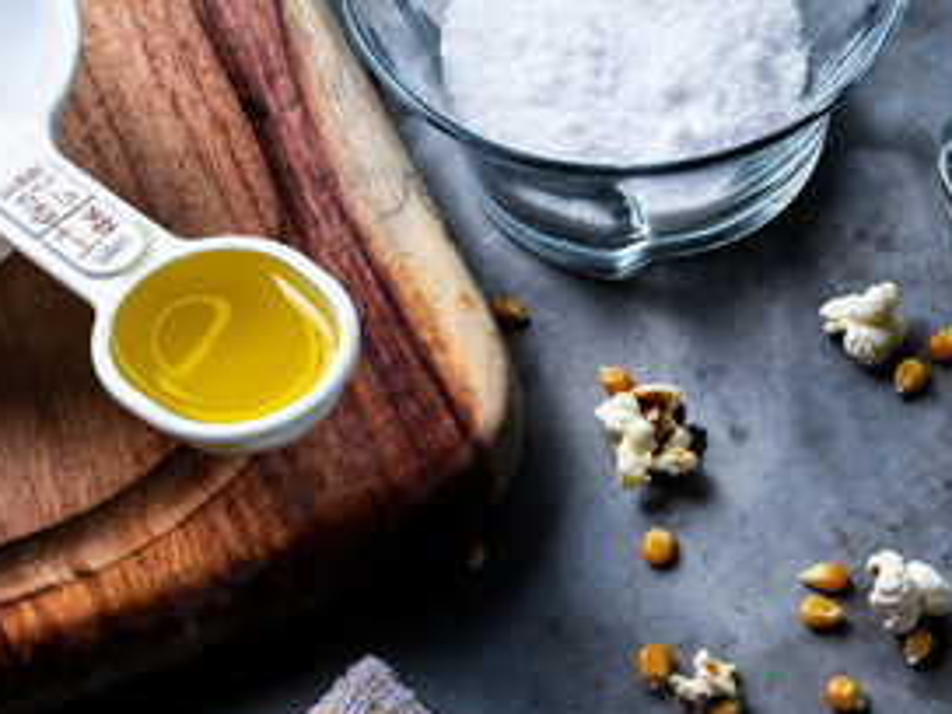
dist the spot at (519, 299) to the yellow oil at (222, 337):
7.1 cm
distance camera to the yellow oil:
49.8 cm
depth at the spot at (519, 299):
54.6 cm
